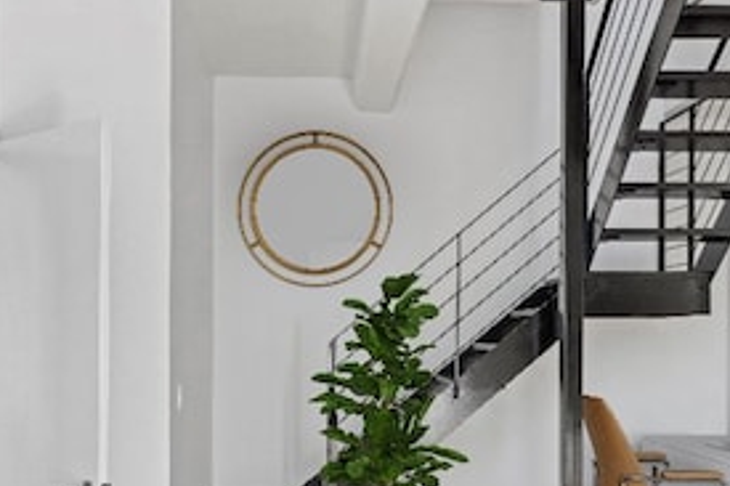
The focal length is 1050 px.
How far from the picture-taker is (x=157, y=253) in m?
4.09

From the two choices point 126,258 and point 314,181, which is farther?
point 314,181

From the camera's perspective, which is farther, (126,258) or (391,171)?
(391,171)

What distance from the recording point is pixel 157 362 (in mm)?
4040

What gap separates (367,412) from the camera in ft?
16.1

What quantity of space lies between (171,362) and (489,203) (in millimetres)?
2697

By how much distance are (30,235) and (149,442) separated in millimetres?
930

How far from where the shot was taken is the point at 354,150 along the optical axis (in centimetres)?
620

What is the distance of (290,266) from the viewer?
20.0 feet

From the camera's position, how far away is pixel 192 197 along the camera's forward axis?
509 cm

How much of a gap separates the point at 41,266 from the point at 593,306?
267cm

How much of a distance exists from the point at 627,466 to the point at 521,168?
2.14m

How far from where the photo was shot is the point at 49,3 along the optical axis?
4.11 meters

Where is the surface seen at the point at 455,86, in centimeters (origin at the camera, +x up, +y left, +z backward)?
(90, -52, -629)

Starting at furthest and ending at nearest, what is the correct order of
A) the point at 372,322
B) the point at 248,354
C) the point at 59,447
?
the point at 248,354, the point at 372,322, the point at 59,447

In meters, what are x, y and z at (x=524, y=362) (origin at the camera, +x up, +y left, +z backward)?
(-0.60, -0.79, -5.24)

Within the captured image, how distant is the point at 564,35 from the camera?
5104 mm

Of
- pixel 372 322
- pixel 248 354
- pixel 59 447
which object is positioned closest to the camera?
pixel 59 447

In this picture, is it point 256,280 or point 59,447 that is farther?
point 256,280

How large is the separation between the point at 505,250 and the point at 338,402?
1.65 metres

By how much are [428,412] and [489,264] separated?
113cm

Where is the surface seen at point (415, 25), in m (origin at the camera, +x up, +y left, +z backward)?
(0.91, -0.21, -4.54)

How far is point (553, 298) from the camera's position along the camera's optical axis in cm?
553
